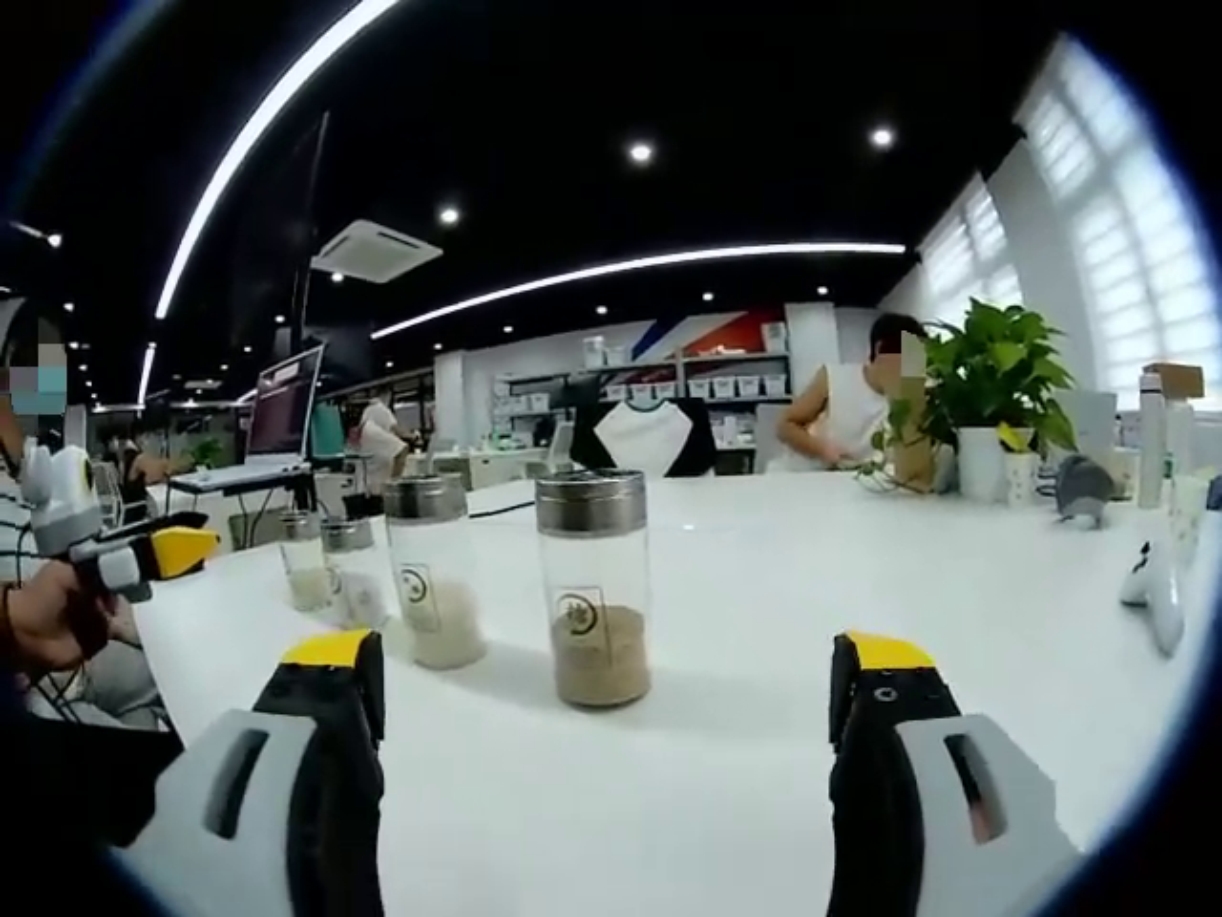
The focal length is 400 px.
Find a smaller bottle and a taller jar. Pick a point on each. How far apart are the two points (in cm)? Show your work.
Smaller bottle: at (358, 568), depth: about 25.6 cm
Taller jar: at (592, 516), depth: about 17.3 cm
Difference across the image: about 19.2 cm
Depth difference = 25.6 - 17.3 = 8.3 cm
Total distance = sqrt(difference across the image^2 + depth difference^2) = sqrt(19.2^2 + 8.3^2) = 20.9 cm
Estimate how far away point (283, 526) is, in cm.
26.9
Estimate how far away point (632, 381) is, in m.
5.393
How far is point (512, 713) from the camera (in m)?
0.175
